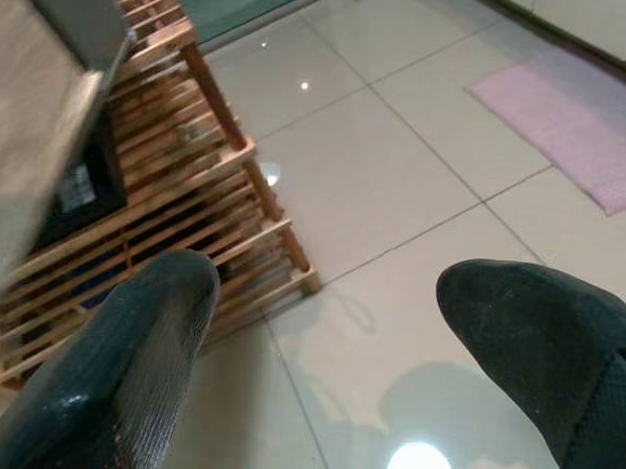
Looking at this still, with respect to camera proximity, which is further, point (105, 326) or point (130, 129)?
point (130, 129)

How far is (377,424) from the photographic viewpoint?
76.1 cm

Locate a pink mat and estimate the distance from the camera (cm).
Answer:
(585, 134), 95.0 cm

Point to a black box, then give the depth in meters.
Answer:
(77, 189), 0.583 meters

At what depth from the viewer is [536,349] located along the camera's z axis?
0.243ft

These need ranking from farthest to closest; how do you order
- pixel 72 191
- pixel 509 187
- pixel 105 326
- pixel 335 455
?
pixel 509 187, pixel 335 455, pixel 72 191, pixel 105 326

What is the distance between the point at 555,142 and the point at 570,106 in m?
0.113

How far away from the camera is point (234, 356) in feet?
2.944

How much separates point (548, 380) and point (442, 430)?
742 millimetres

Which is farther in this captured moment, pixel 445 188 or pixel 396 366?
pixel 445 188

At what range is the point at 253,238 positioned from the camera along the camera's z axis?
756mm

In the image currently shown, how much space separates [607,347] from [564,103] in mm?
1137

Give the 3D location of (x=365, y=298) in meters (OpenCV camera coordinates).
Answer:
(0.107, 0.129, 0.885)

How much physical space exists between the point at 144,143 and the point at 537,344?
2.209ft

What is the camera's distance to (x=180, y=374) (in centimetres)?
8.0

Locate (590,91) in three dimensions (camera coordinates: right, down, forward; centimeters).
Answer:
(64.3, -33.2, 100.6)

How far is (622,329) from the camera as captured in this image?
6.2 centimetres

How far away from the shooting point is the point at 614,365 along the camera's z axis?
2.34 inches

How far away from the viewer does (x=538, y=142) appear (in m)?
0.972
